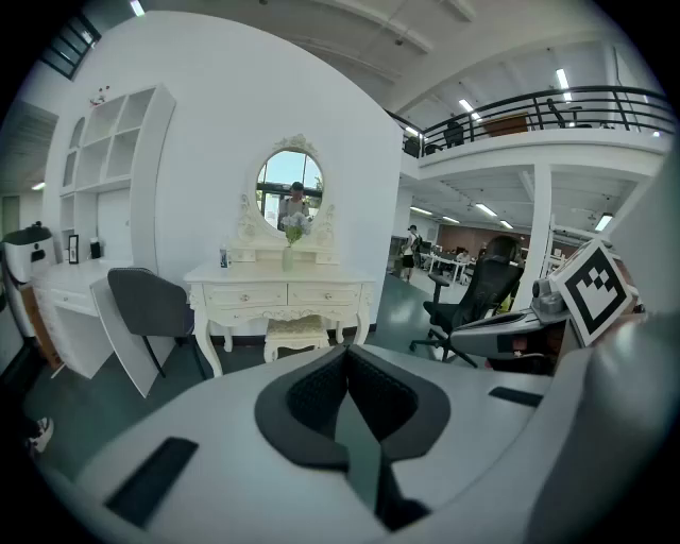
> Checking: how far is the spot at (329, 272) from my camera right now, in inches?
The z-distance from the camera to the spot at (329, 272) is 35.6 in.
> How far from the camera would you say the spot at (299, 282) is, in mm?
The depth of the spot at (299, 282) is 755 mm.
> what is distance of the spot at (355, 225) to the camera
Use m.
The distance between the lens and the spot at (355, 225) is 1.214 m.
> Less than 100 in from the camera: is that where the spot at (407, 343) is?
yep
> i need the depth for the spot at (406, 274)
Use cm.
The camera is separated from the spot at (406, 274) by 428.1 cm.
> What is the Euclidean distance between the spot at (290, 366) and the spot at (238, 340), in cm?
The segment joining the spot at (290, 366) and the spot at (238, 340) has a length of 142.2 cm.
